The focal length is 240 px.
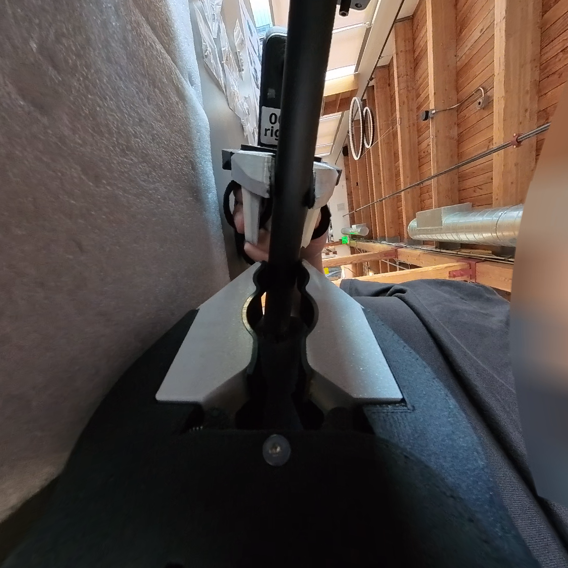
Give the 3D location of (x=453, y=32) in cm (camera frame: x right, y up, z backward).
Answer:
(225.4, 335.8, -317.7)

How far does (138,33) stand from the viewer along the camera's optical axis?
109 mm

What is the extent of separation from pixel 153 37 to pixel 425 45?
18.985 ft

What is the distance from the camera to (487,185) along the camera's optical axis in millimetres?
3000

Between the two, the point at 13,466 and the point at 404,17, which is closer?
the point at 13,466

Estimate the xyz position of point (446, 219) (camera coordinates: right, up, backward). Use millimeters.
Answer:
(1942, 777, -2852)

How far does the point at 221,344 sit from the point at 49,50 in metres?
0.097

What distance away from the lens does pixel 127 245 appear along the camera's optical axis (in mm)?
85

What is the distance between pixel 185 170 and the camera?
0.138 m

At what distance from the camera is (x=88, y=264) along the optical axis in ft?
0.228

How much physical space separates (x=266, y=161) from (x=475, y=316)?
27.8cm

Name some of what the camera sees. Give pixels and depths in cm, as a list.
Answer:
- white printed label (269, 129): 22.3 cm

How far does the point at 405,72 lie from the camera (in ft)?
14.146

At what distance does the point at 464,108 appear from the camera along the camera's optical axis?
126.96 inches

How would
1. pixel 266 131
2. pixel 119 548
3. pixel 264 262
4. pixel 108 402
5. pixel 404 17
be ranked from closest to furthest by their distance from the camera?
pixel 119 548, pixel 108 402, pixel 264 262, pixel 266 131, pixel 404 17

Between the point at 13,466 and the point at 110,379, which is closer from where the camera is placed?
the point at 13,466

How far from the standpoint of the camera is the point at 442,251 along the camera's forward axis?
3.399 metres

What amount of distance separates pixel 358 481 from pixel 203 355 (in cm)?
5.2
